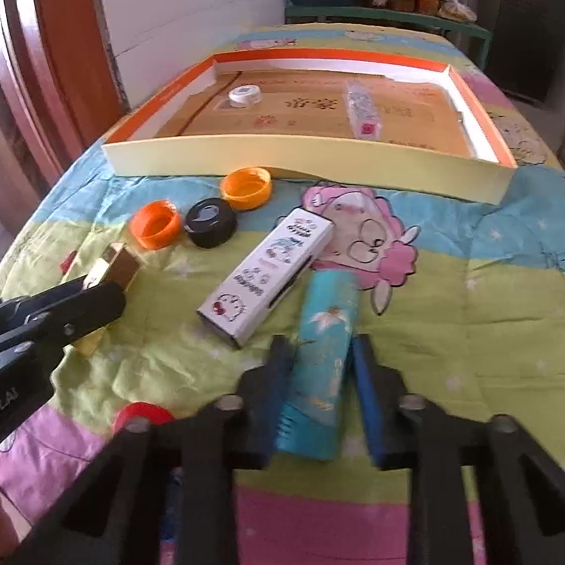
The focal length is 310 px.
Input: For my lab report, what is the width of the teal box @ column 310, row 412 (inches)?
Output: Probably around 0.7 inches.
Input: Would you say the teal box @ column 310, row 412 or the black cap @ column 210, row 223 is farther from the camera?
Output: Farther: the black cap
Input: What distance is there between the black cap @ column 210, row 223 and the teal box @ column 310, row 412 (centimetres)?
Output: That's roughly 10.9 centimetres.
